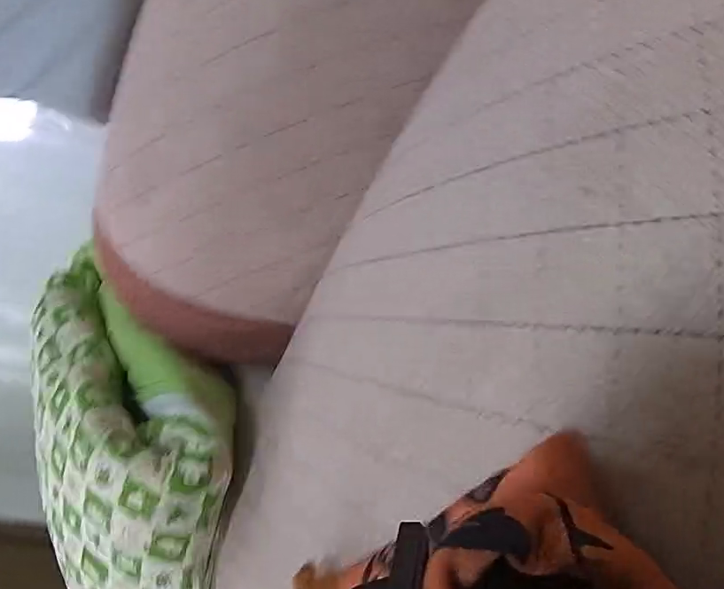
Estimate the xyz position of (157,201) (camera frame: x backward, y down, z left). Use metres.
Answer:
(-0.383, -0.072, 0.152)

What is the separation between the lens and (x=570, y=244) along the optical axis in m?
0.16

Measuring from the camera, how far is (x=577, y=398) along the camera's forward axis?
0.14 m

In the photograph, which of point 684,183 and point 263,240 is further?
point 263,240

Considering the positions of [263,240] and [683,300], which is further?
[263,240]

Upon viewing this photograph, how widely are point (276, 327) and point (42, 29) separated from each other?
0.35m

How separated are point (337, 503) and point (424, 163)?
17.7 cm

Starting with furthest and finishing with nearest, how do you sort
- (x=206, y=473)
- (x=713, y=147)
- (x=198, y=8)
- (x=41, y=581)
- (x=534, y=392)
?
(x=41, y=581) > (x=206, y=473) > (x=198, y=8) > (x=534, y=392) > (x=713, y=147)

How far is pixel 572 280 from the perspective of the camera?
0.15 meters

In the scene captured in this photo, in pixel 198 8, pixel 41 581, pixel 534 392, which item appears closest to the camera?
pixel 534 392

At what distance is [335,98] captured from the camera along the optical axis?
0.32 metres

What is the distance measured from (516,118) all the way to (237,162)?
0.20 metres

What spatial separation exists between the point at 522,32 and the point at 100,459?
1.357 ft

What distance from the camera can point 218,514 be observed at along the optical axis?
0.42m

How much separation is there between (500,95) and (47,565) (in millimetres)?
1237

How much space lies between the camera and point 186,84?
13.07 inches

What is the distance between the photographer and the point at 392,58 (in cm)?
29.8

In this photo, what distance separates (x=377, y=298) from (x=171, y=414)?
23.0 cm

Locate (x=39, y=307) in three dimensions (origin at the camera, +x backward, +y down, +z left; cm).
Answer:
(-54.6, -0.1, 36.8)

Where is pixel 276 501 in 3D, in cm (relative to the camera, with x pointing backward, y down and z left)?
(-34.8, 13.7, 6.1)

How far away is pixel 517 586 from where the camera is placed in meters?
0.08

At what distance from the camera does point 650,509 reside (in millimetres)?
111

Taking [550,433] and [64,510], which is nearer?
[550,433]
